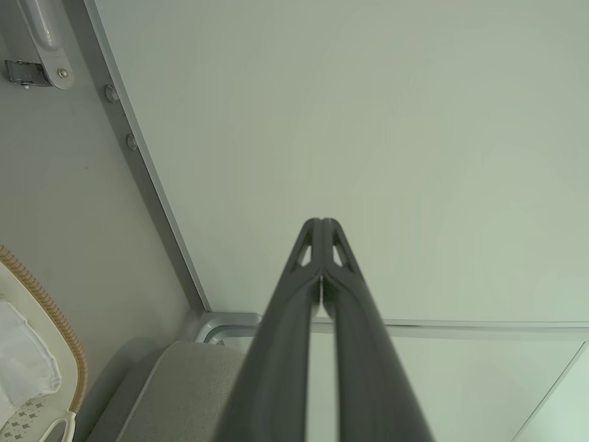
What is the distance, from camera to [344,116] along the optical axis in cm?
54.2

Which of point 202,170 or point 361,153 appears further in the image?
point 202,170

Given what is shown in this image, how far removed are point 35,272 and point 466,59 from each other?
781 millimetres

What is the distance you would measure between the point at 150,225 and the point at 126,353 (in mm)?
300

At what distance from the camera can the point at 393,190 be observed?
0.61 meters

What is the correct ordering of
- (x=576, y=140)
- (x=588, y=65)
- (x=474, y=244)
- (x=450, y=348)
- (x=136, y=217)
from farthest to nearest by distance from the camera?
(x=450, y=348) > (x=136, y=217) > (x=474, y=244) > (x=576, y=140) > (x=588, y=65)

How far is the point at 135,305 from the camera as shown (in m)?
0.72

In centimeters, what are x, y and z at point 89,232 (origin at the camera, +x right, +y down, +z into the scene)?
(-39.9, 2.2, 59.7)

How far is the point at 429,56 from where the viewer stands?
18.13 inches

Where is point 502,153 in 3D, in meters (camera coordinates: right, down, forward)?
(0.388, -0.125, 0.522)

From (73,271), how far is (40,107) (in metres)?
0.29

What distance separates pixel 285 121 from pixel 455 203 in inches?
15.16

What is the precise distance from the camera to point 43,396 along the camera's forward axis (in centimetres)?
40.8

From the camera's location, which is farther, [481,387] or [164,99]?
[481,387]

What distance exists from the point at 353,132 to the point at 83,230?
54.9 centimetres

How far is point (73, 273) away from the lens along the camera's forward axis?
56.3 centimetres

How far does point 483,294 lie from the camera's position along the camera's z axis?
731mm

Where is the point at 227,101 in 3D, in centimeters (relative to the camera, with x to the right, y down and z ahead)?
(-12.5, -22.6, 56.2)

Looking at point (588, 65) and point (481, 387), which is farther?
point (481, 387)

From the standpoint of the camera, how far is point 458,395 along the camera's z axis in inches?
38.69

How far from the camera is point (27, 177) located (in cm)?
48.0

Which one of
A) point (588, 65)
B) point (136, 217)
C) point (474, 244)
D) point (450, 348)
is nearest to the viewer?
point (588, 65)

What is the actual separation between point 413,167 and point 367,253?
0.787 ft
